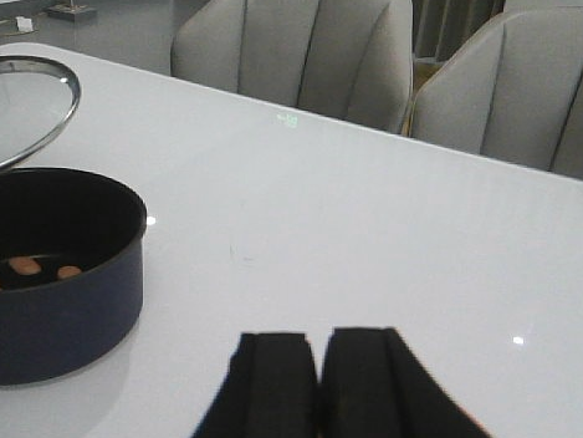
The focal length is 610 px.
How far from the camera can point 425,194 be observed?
2.329 feet

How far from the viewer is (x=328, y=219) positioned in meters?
0.645

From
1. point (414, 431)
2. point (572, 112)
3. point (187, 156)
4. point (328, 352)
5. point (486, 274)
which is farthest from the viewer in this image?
point (572, 112)

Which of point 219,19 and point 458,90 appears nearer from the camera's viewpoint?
point 458,90

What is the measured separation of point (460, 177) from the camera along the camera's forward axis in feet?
2.482

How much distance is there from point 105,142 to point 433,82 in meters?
0.544

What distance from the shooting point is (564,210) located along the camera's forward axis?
2.297 ft

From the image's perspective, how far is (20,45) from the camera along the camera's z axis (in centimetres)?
108.0

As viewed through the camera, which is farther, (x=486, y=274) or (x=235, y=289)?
(x=486, y=274)

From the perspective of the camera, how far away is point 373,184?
28.46 inches

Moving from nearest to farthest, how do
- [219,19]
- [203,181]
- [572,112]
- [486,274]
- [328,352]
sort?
[328,352]
[486,274]
[203,181]
[572,112]
[219,19]

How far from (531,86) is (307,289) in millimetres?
676

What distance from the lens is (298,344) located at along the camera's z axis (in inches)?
4.21

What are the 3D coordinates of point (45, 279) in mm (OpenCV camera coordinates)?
(-201, 49, 509)

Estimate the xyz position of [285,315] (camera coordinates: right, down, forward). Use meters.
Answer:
(-0.005, 0.080, 0.504)

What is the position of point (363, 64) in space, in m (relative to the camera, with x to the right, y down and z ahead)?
(0.130, -0.279, 1.090)

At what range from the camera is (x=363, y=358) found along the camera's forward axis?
10.4 cm

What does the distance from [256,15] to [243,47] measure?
0.066 m

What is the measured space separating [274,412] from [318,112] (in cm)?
112.1

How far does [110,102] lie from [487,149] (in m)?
0.625

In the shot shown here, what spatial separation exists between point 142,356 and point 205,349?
46 mm

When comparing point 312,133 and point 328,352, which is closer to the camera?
point 328,352

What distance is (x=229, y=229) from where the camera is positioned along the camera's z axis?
0.613 m
